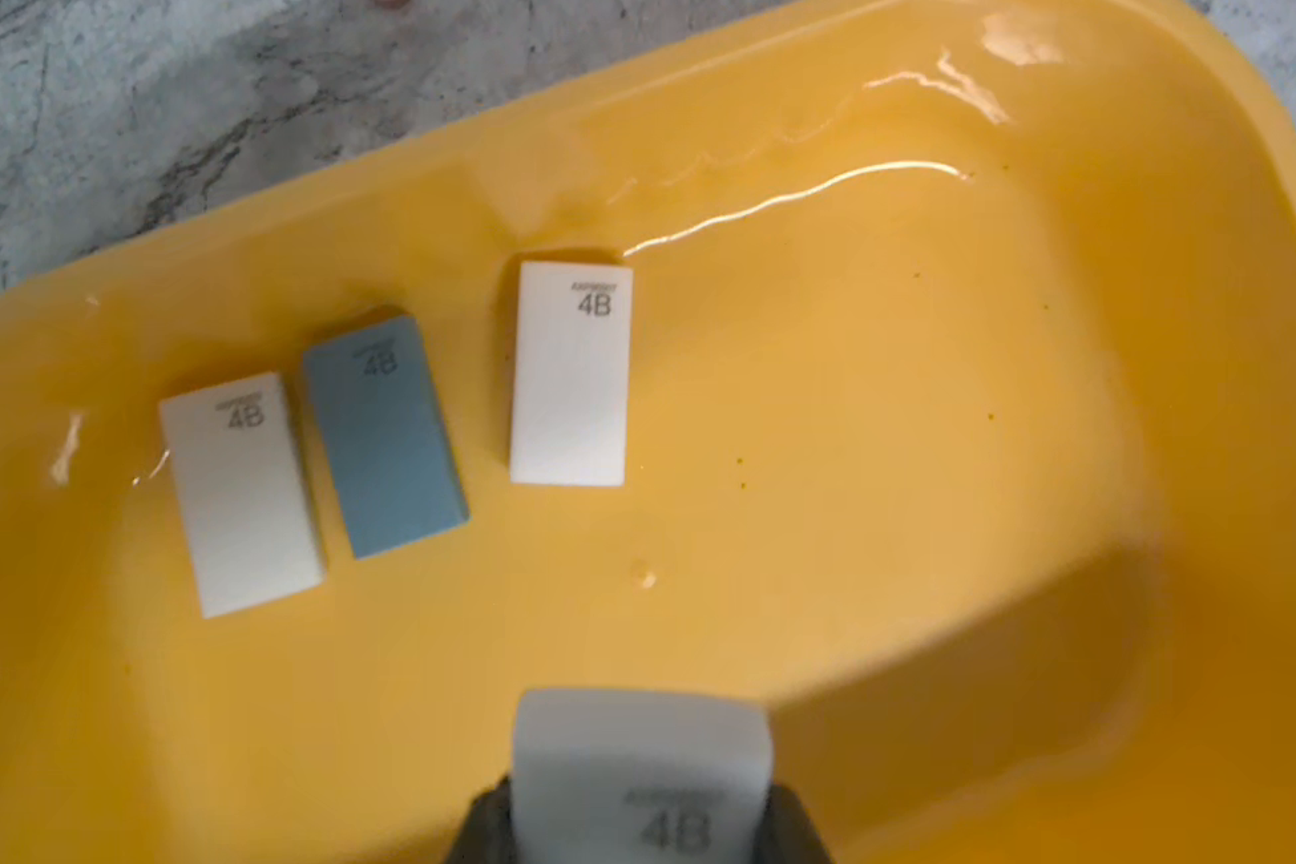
Does the left side of the frame lie nearer to the blue-grey eraser located at (372,394) than the right side does?
yes

If this photo were turned upside down, would the white eraser located at (577,299) show up to the left or right of the blue-grey eraser located at (372,394)?
left

